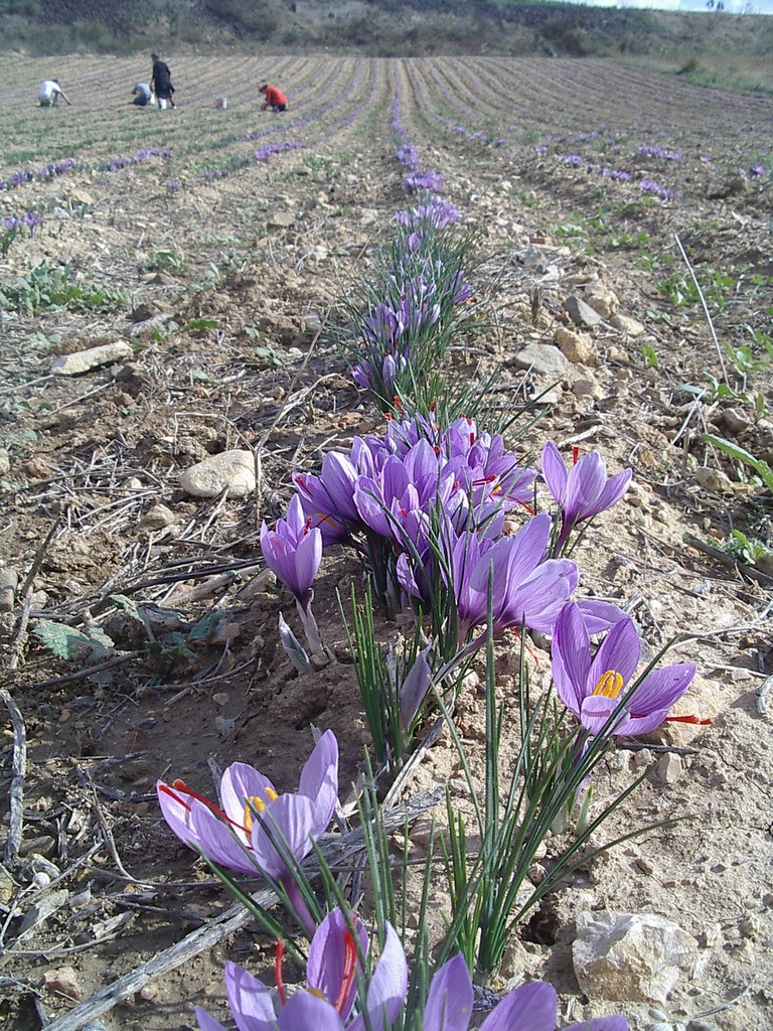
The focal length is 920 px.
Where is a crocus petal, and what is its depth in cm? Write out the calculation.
Location: (571, 656)
Opposite edges: (570, 601), (576, 716)
Span in pixels = sqrt((576 - 570)**2 + (716 - 601)**2) = 115 px
Physical span ~ 4.4 cm
Depth = focal length * physical span / span in pixels = 920 * 4.4 / 115 = 35.2 cm
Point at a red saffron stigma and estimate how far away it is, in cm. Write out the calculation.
Location: (346, 972)
Opposite edges: (341, 1015), (350, 931)
Span in pixels = sqrt((350 - 341)**2 + (1015 - 931)**2) = 84 px
Physical span ~ 2.5 cm
Depth = focal length * physical span / span in pixels = 920 * 2.5 / 84 = 27.4 cm
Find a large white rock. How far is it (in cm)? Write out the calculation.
Location: (630, 955)
Opposite edges: (572, 953), (697, 958)
Span in pixels = sqrt((697 - 572)**2 + (958 - 953)**2) = 125 px
Physical span ~ 4.6 cm
Depth = focal length * physical span / span in pixels = 920 * 4.6 / 125 = 33.9 cm
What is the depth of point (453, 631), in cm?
39.8
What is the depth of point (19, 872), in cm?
40.1
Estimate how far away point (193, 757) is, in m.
0.465
